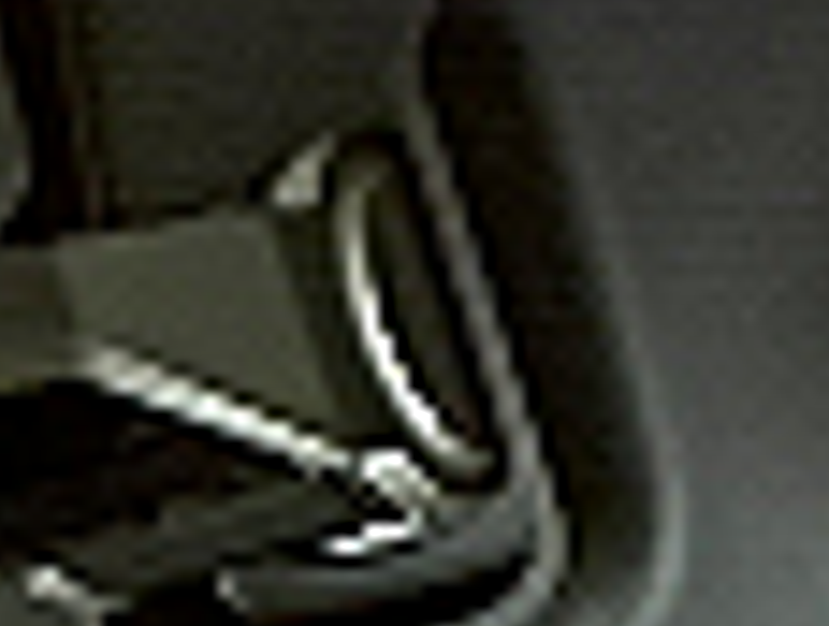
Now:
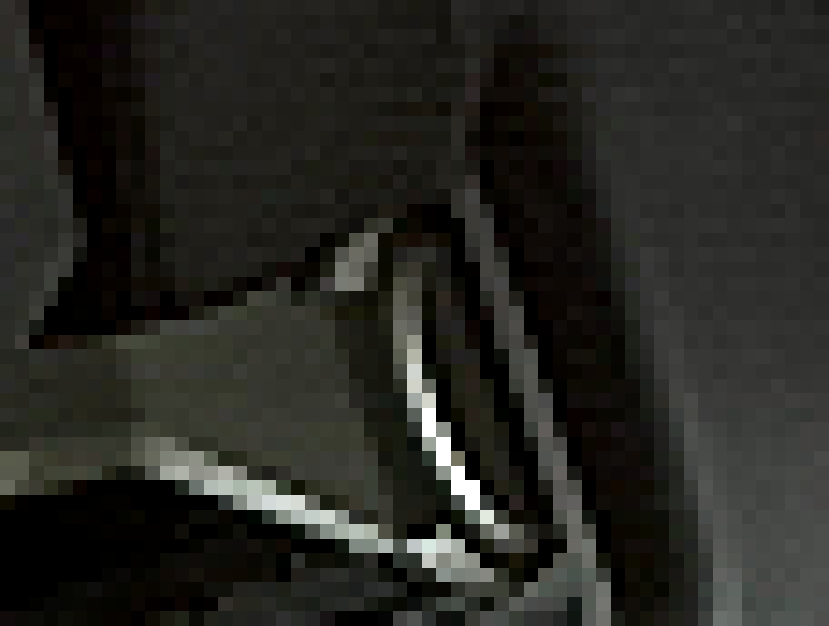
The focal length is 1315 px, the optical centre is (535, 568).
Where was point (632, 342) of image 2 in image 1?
[581, 267]
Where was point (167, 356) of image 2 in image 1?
[112, 265]
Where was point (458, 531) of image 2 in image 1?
[401, 443]
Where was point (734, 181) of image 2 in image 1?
[681, 105]
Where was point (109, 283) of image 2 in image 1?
[61, 212]
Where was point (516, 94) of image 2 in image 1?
[463, 15]
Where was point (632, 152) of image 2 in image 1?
[580, 75]
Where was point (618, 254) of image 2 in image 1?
[566, 179]
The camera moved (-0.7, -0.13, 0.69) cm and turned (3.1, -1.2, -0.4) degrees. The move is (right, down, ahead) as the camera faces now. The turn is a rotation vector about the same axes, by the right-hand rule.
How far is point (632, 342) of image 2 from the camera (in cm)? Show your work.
Match in image 1: (581, 267)
Lens distortion: small
Without the rotation = (581, 267) rotated by (-3.1, 1.2, 0.4) degrees = (610, 341)
Shift in x = 610 - 632 = -22 px
Pixels from centre = 610 - 535 = 75 px
Depth = (focal length · move right - pixels from centre · move ahead) / shift = (1315 · (-0.7) - 75 · 0.69) / (-22) = (-920.5 - 51.75) / (-22) = -972.25 / (-22) = 44.2 cm
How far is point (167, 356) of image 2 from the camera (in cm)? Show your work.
Match in image 1: (112, 265)
Lens distortion: small
Without the rotation = (112, 265) rotated by (-3.1, 1.2, 0.4) degrees = (148, 338)
Shift in x = 148 - 167 = -19 px
Pixels from centre = 148 - 535 = -387 px
Depth = (focal length · move right - pixels from centre · move ahead) / shift = (1315 · (-0.7) - (-387) · 0.69) / (-19) = (-920.5 - (-267.03)) / (-19) = -653.47 / (-19) = 34.4 cm
